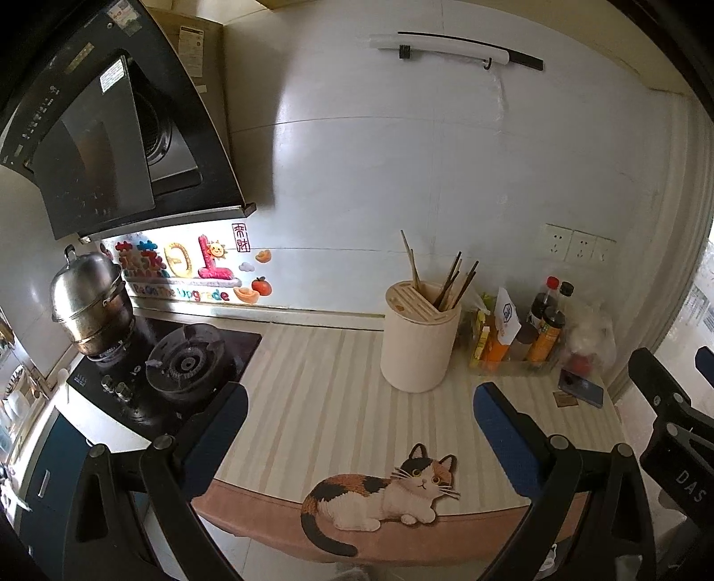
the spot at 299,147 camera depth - 480 mm.
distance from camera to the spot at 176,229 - 622 mm.
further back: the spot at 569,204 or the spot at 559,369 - The spot at 559,369.
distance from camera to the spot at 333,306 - 718 mm.
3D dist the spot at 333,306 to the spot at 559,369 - 645 mm.
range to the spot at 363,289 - 676 mm.
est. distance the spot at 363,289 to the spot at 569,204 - 552 mm.
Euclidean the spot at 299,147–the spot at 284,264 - 288 mm.
